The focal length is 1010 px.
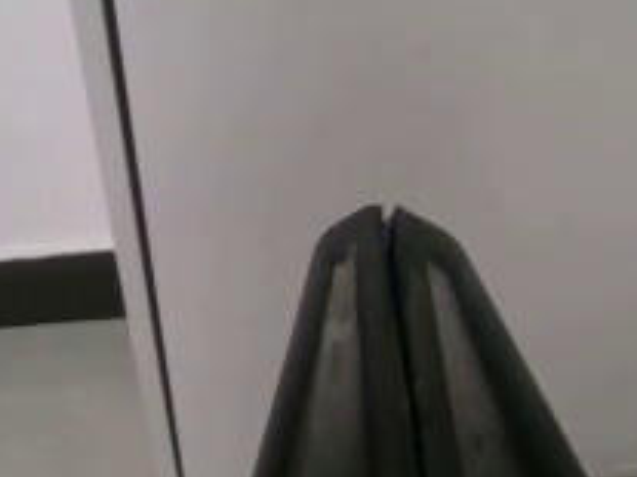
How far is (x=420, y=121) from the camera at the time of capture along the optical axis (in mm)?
289

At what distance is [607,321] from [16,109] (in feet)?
1.063

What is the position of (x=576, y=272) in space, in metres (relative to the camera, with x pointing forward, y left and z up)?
(0.347, -0.089, -0.012)

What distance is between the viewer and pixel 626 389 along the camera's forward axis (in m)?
0.404

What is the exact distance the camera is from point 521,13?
0.270 metres

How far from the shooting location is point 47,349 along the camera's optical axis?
617mm

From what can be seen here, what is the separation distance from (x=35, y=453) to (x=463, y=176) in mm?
367

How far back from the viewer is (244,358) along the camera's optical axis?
34.9cm

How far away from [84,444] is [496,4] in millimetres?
403

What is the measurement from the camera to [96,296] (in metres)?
0.616

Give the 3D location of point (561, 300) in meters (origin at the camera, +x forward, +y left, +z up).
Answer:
(0.357, -0.086, -0.022)

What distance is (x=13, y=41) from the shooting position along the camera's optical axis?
503 millimetres

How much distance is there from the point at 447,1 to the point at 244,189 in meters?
0.079

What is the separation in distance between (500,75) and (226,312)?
117mm

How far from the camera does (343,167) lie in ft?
0.972

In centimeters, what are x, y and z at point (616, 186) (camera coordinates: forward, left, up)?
(32.1, -9.4, 1.6)

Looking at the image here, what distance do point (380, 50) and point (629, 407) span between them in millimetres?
218

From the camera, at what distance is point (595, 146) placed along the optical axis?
30.8 centimetres
